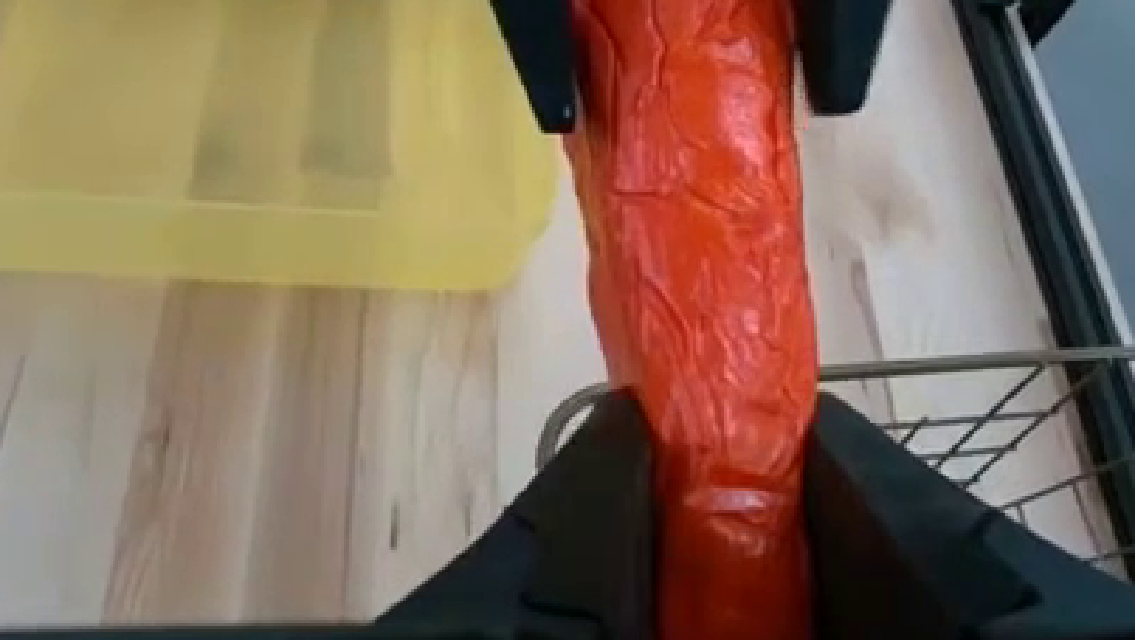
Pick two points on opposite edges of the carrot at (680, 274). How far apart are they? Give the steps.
True span ~ 2.4 cm
Edges: (591, 282), (804, 264)
Span in the image = sqrt((804 - 591)**2 + (282 - 264)**2) = 214 px
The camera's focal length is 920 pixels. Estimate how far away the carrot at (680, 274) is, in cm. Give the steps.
Distance from the camera = focal length * true span / span in the image = 920 * 2.4 / 214 = 10.3 cm
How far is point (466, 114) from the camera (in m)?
0.435
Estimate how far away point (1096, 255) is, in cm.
46.3
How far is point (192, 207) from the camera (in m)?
0.317
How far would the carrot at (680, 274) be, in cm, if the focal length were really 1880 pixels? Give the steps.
Distance from the camera = focal length * true span / span in the image = 1880 * 2.4 / 214 = 21.1 cm
